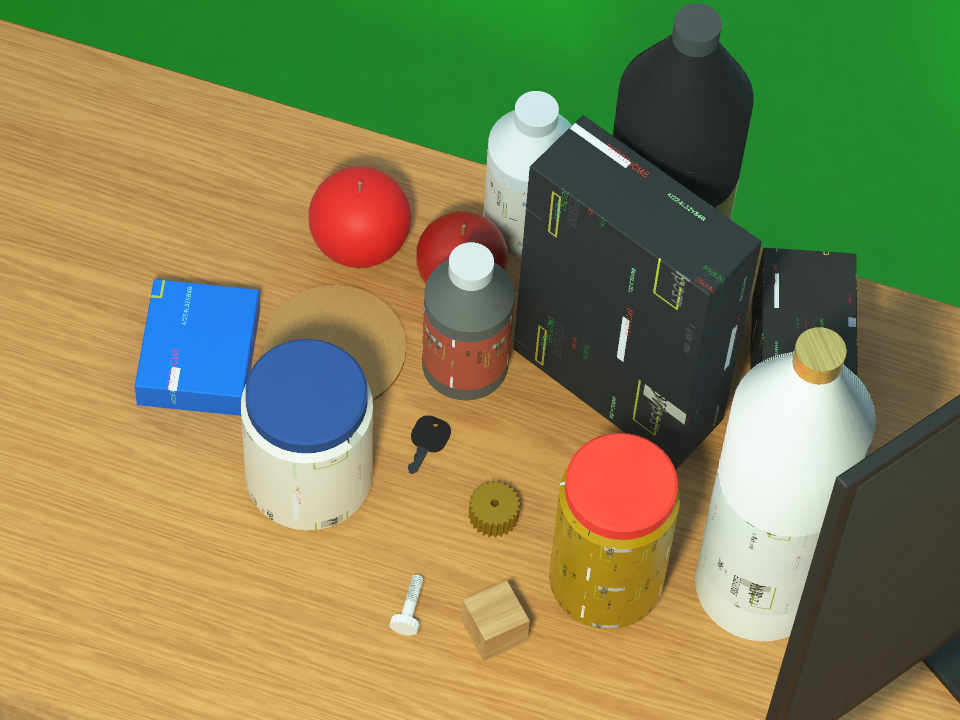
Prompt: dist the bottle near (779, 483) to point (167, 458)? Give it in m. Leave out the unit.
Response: 0.46

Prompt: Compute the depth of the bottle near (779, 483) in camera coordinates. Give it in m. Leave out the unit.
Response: 1.83

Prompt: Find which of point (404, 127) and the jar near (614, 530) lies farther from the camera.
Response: point (404, 127)

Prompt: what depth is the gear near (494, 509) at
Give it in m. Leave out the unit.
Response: 2.04

